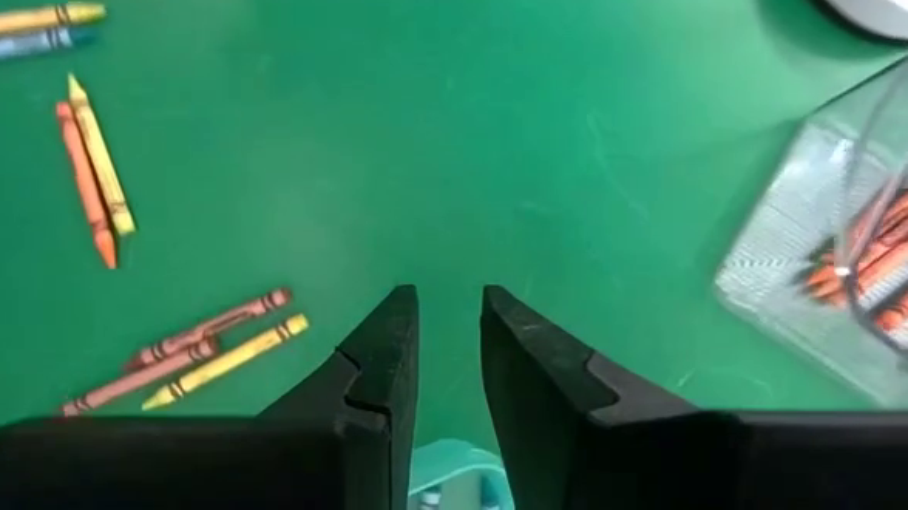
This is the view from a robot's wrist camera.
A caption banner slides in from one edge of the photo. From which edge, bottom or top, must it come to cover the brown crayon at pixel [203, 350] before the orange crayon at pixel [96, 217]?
bottom
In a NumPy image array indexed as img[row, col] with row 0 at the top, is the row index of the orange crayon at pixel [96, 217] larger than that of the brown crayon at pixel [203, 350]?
no
